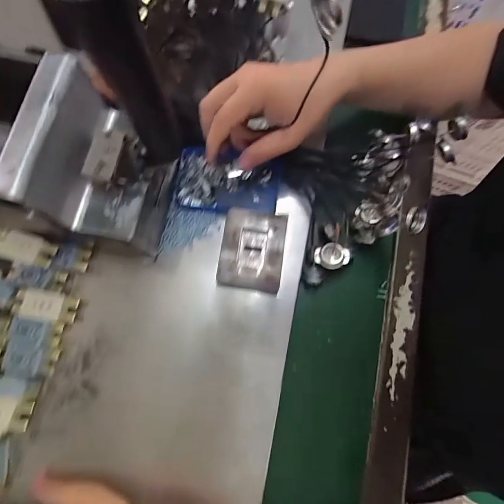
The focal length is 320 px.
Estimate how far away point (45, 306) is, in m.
0.32
